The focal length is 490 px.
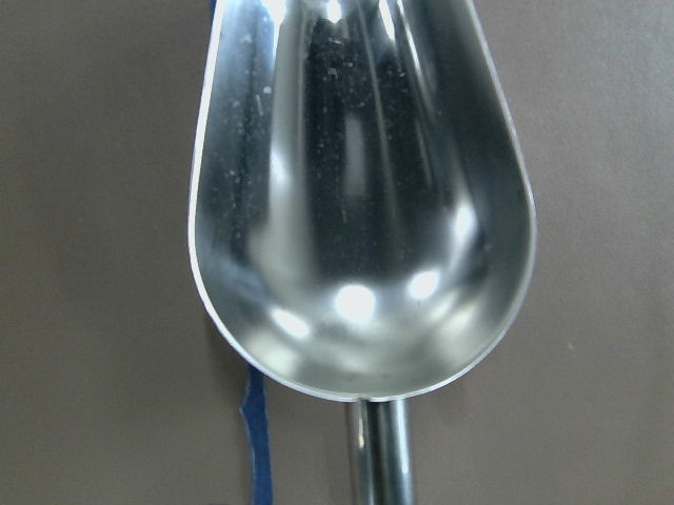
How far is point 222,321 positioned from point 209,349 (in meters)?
0.050

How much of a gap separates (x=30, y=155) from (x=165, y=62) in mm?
58

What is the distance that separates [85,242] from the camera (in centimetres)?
17.4

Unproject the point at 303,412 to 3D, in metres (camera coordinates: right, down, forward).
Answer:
(-0.013, 0.061, 0.182)

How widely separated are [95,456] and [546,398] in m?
0.171

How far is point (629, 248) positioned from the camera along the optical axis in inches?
7.36

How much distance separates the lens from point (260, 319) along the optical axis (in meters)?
0.145

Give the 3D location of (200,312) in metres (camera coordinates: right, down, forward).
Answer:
(-0.050, 0.023, 0.178)

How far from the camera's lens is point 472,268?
0.161m

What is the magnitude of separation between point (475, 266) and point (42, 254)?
15.1cm

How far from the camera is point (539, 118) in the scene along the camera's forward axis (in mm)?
182

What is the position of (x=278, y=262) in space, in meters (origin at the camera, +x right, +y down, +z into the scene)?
(-0.020, 0.004, 0.159)

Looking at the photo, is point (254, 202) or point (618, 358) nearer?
point (254, 202)

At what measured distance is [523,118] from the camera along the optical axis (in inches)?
7.13

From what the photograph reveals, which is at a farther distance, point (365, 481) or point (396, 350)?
point (365, 481)

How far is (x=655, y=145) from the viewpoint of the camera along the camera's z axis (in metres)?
0.185

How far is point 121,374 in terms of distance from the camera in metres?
0.177

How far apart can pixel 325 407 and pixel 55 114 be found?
5.64 inches

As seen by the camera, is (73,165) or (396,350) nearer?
(396,350)

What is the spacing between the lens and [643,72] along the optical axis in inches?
7.21

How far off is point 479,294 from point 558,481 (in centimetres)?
9.3
